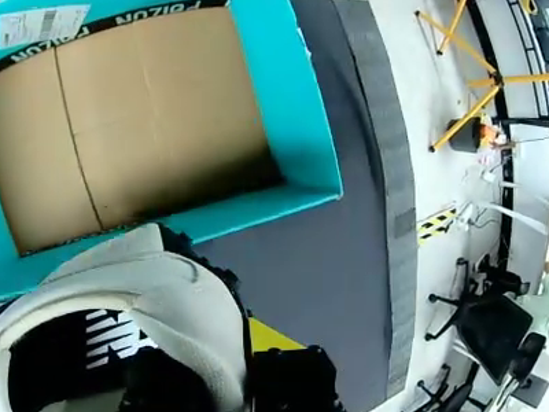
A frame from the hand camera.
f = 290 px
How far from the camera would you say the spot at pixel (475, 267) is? 207.0 cm
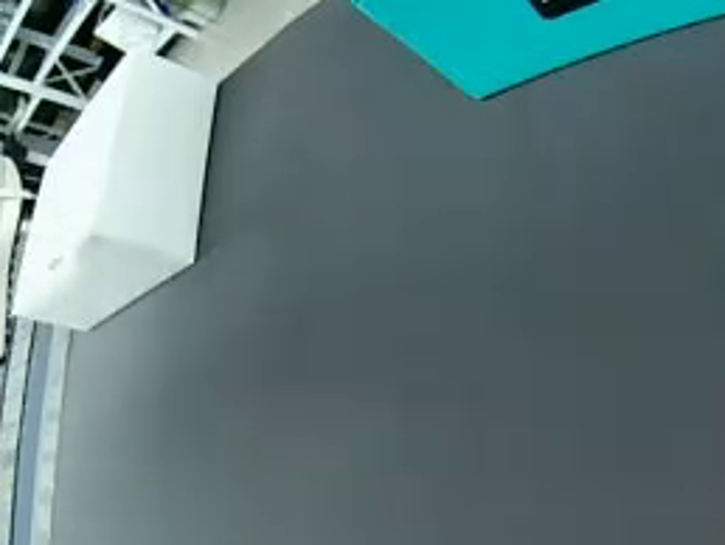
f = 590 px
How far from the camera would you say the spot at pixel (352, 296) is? 49.7 cm
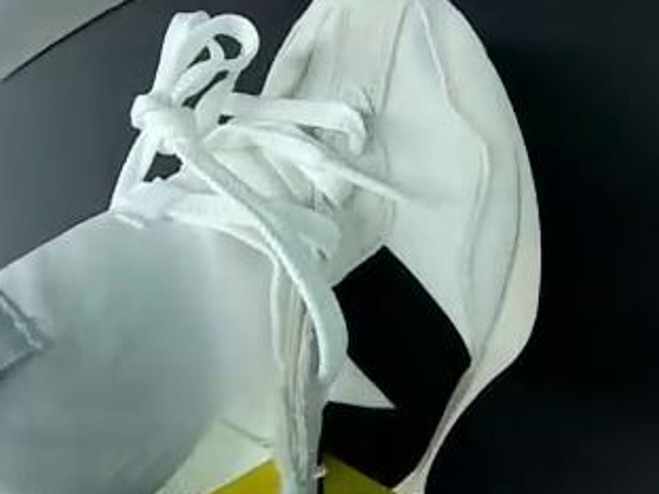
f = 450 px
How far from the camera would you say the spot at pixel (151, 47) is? 33.6 cm
